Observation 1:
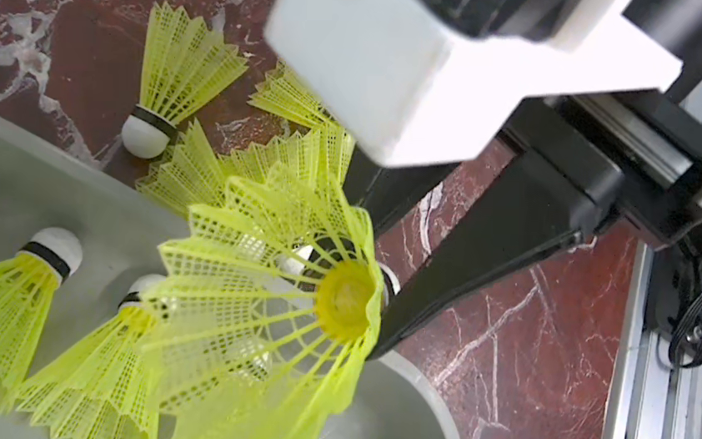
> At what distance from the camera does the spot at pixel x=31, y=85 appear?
The depth at the spot at pixel x=31, y=85 is 32.6cm.
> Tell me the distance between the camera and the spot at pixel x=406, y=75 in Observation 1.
Seen from the camera, the spot at pixel x=406, y=75 in Observation 1 lies at a depth of 7.0cm.
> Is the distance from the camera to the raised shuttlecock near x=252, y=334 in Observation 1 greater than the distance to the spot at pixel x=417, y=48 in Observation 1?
yes
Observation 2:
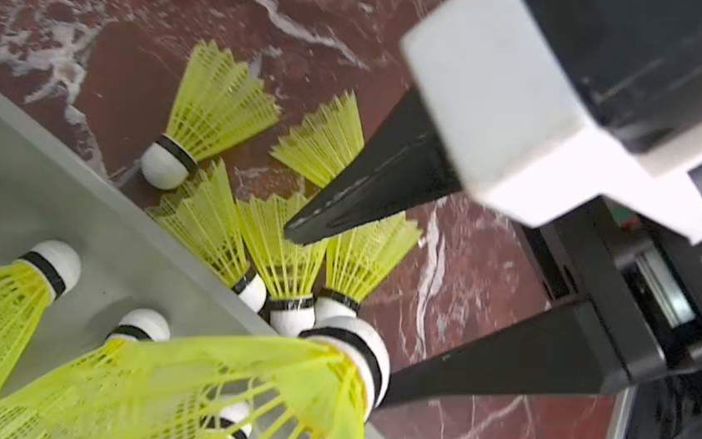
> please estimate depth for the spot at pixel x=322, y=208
Relative to the camera, the spot at pixel x=322, y=208 sits at a depth of 18.0cm.
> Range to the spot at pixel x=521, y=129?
In this image, the depth of the spot at pixel x=521, y=129 is roughly 8.0cm.
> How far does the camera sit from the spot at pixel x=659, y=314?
Relative to the camera, the spot at pixel x=659, y=314 sits at a depth of 14.2cm.
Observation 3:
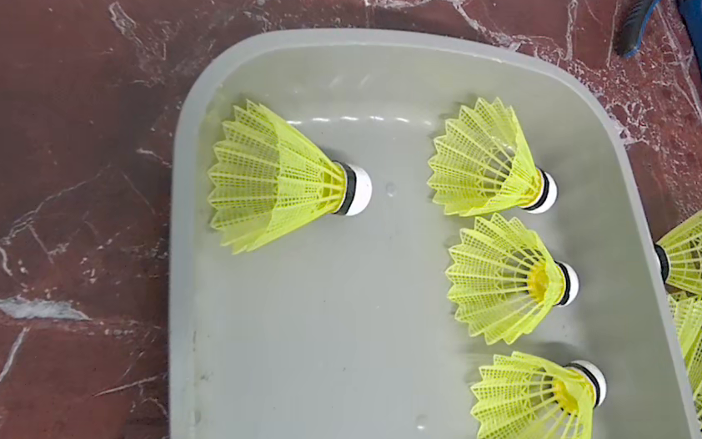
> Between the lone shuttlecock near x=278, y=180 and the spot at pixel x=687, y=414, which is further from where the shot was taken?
Between the spot at pixel x=687, y=414 and the lone shuttlecock near x=278, y=180, the greater distance from the camera belongs to the spot at pixel x=687, y=414.
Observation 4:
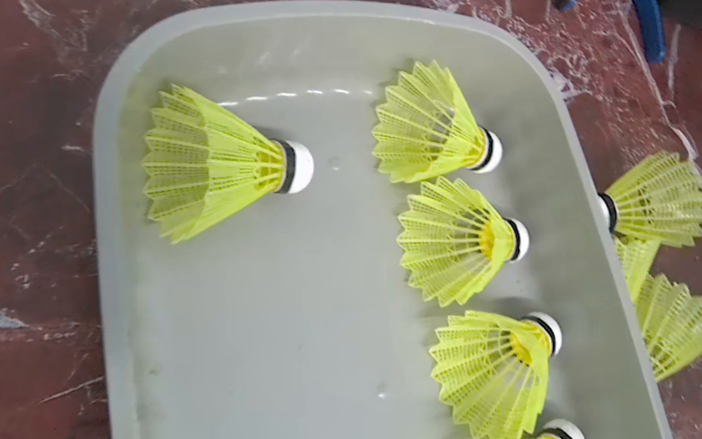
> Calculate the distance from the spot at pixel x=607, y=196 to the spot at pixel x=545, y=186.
Taking depth into account, the spot at pixel x=607, y=196 and the spot at pixel x=545, y=186 are 6.9cm apart.
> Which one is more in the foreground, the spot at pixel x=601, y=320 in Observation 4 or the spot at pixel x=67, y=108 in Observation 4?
Of the two, the spot at pixel x=601, y=320 in Observation 4 and the spot at pixel x=67, y=108 in Observation 4, the one nearest the camera is the spot at pixel x=67, y=108 in Observation 4.
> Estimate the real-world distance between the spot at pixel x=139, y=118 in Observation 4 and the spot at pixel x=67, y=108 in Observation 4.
The spot at pixel x=139, y=118 in Observation 4 and the spot at pixel x=67, y=108 in Observation 4 sit about 5.6cm from each other.
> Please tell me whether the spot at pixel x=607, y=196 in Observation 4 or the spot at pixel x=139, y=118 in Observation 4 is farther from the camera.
Between the spot at pixel x=607, y=196 in Observation 4 and the spot at pixel x=139, y=118 in Observation 4, the object deeper in the scene is the spot at pixel x=607, y=196 in Observation 4.
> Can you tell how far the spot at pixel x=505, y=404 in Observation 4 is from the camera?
The spot at pixel x=505, y=404 in Observation 4 sits 30.7cm from the camera.
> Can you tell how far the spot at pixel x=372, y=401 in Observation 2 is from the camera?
The distance between the camera and the spot at pixel x=372, y=401 in Observation 2 comes out to 14.5cm.
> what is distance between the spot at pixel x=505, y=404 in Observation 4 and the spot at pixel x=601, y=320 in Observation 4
In the real scene, the spot at pixel x=505, y=404 in Observation 4 and the spot at pixel x=601, y=320 in Observation 4 are separated by 7.1cm, point to point.
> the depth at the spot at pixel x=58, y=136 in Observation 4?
The spot at pixel x=58, y=136 in Observation 4 is at a depth of 26.5cm.
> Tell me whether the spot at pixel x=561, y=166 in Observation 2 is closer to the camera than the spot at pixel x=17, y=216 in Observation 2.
yes
